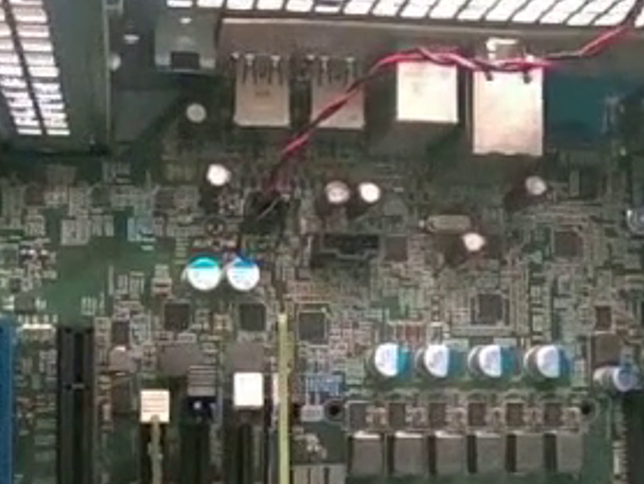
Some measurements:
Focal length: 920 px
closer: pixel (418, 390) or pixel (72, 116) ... pixel (72, 116)
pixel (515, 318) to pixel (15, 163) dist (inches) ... 5.2
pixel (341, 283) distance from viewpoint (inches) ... 9.2
